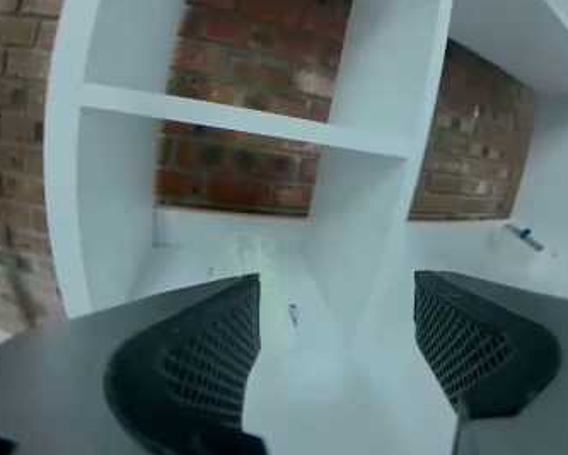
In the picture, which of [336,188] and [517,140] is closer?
[336,188]

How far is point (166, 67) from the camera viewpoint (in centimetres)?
30.4

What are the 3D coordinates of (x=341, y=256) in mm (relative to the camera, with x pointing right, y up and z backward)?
(73, -39, -331)

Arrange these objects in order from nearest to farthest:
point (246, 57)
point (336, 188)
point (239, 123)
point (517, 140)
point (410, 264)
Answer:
point (239, 123) < point (336, 188) < point (246, 57) < point (410, 264) < point (517, 140)

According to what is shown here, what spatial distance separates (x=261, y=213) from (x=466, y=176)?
1.972 feet

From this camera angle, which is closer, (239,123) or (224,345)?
(224,345)

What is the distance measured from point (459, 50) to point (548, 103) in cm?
36.6

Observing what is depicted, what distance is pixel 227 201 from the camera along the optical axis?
0.519 m

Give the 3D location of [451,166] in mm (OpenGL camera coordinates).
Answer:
(462, 153, -603)

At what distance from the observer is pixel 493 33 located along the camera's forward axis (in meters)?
0.281

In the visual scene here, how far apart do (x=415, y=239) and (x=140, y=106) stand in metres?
0.552

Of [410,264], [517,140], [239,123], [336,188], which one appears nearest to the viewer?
[239,123]

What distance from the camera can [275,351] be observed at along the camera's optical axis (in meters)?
0.301

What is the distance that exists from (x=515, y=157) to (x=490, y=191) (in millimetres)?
182

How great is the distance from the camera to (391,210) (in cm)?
23.0

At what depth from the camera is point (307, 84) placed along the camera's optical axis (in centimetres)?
44.1

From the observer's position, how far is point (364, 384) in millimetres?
273

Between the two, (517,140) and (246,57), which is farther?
(517,140)

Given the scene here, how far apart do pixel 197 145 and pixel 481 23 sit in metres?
0.577

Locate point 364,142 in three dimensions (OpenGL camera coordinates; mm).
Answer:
(64, 67, -191)

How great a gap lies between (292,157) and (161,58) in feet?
0.979

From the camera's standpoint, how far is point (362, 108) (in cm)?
28.2

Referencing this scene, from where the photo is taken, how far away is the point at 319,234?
40.9cm
